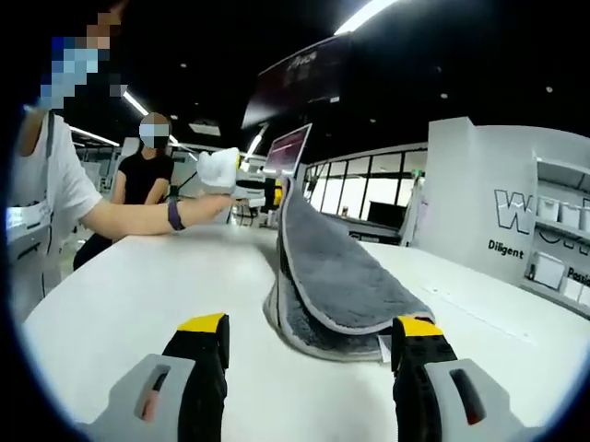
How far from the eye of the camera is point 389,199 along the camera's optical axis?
3.926 metres

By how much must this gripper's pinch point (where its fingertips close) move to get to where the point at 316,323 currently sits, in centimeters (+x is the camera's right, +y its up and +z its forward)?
(-0.3, -2.6, 3.1)

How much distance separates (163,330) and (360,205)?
487.8cm

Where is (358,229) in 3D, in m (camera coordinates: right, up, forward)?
(0.604, 0.012, 2.272)

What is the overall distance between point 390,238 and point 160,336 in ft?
8.907

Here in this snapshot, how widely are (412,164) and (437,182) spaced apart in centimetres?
138.4

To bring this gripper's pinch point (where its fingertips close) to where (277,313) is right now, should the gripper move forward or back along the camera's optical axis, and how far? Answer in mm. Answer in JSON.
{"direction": "forward", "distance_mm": 44}

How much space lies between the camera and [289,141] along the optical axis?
2.219 feet

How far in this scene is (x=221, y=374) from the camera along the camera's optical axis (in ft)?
0.204

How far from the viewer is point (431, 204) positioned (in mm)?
2296

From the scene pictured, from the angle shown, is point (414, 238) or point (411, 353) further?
point (414, 238)

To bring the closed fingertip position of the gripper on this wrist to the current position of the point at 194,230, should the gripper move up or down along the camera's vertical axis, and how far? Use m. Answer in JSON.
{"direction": "up", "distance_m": 0.056}

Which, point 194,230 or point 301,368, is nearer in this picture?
point 301,368

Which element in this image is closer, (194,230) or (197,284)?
(197,284)

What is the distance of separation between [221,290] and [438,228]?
273.5cm

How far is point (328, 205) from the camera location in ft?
19.405

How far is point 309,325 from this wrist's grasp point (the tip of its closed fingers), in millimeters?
41

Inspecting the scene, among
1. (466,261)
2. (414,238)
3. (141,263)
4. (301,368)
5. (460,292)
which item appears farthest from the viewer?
(414,238)

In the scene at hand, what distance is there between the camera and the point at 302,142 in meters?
0.580

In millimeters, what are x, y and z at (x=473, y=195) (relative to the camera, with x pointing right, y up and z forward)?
(2114, 448, 1796)

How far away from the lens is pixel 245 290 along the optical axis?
22.0cm

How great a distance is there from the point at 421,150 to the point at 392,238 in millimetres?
2128

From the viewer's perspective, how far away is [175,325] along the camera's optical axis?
0.398 feet

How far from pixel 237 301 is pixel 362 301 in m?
0.131

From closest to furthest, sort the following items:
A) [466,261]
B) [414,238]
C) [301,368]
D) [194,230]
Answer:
[301,368], [194,230], [466,261], [414,238]

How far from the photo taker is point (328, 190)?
19.543ft

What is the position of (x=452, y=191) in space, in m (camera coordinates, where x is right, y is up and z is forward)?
(1.924, 0.528, 2.044)
